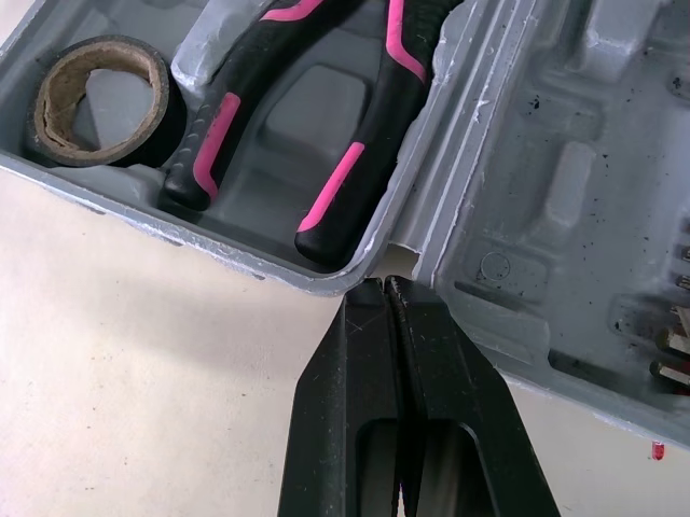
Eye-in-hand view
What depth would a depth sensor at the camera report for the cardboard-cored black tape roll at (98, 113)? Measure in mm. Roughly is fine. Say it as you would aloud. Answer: One hundred twenty-two millimetres
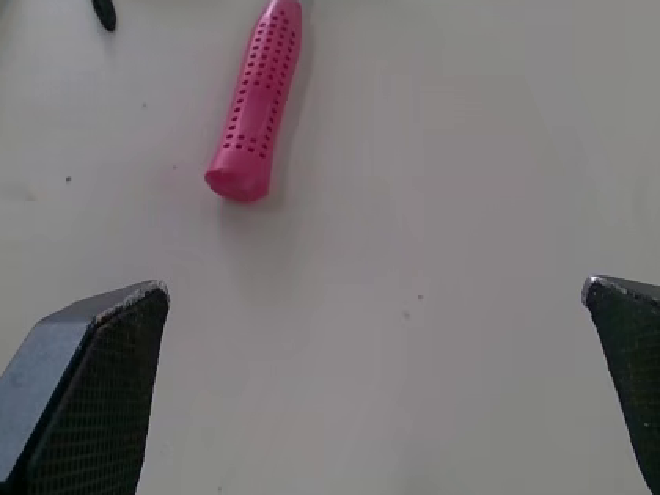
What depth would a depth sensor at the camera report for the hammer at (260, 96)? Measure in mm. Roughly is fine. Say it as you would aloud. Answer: Two hundred forty-two millimetres
